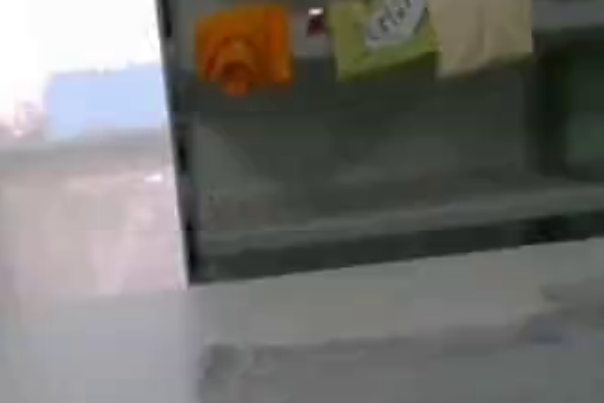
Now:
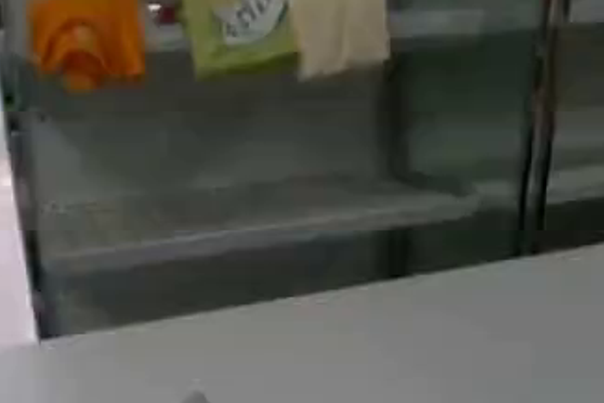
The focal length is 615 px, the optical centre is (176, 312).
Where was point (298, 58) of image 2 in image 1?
[436, 57]
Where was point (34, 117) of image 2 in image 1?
[197, 120]
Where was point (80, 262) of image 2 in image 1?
[231, 242]
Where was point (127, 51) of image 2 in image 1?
[276, 59]
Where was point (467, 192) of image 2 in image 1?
out of view
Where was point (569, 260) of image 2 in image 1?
out of view
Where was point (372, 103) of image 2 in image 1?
[526, 96]
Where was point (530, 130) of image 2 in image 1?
out of view
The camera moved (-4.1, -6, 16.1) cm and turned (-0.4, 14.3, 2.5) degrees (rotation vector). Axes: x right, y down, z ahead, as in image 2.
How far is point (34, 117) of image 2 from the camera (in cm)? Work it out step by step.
Match in image 1: (197, 120)
Lens distortion: small
Corrected for the turn = (197, 120) rotated by (0.4, -14.3, -2.5) degrees = (32, 113)
Shift in y = 113 - 117 = -4 px, too small to triangulate
Depth by eye ≈ 135.8 cm
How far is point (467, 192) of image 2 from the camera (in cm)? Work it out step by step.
Match in image 1: out of view, so can't triangulate
Depth by eye ≈ 132.8 cm
